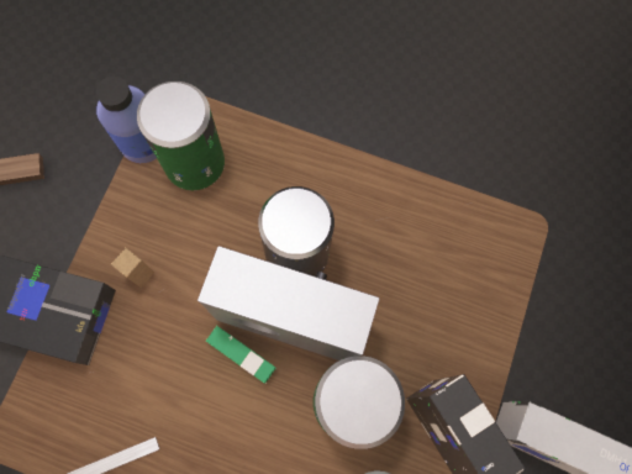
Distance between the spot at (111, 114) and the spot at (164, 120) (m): 0.065
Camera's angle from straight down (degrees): 16
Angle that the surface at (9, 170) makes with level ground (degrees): 0
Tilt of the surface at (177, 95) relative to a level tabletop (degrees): 0
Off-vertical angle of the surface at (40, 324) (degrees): 90
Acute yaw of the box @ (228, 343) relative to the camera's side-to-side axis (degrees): 35
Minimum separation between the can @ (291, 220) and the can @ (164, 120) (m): 0.086
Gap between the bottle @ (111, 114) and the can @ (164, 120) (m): 0.005
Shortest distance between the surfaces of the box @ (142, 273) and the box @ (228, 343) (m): 0.089
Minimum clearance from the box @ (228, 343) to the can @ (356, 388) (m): 0.043
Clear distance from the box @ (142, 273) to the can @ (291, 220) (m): 0.116
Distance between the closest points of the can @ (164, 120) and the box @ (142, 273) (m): 0.088
